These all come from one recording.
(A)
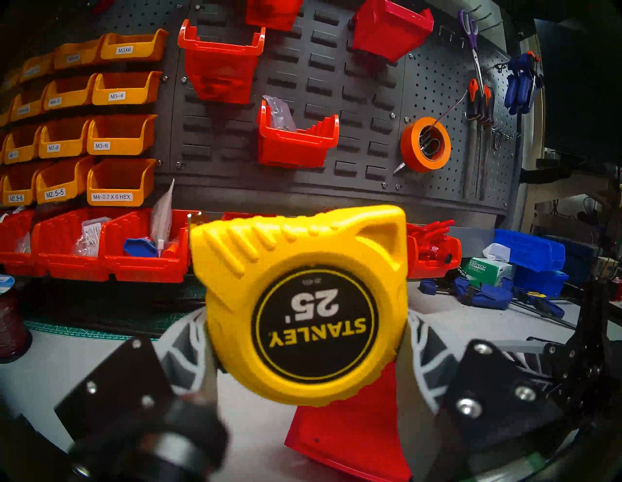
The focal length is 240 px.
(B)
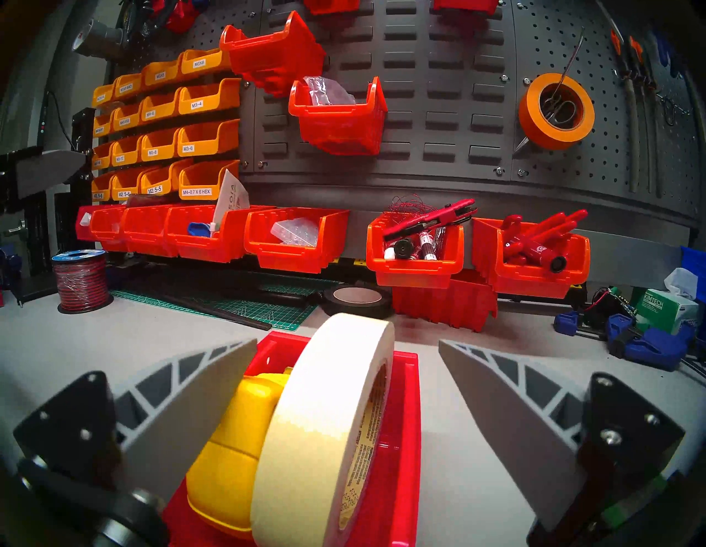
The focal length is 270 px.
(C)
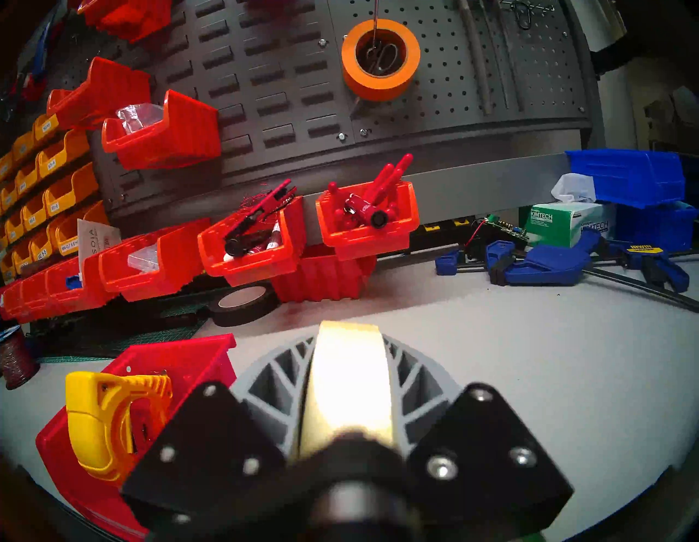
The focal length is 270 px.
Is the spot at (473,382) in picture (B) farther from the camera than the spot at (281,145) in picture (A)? No
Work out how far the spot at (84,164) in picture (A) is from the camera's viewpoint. ~30.7 cm
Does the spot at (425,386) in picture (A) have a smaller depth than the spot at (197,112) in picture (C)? Yes
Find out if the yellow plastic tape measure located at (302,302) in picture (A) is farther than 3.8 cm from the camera Yes
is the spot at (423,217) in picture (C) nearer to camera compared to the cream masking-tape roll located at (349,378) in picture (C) No
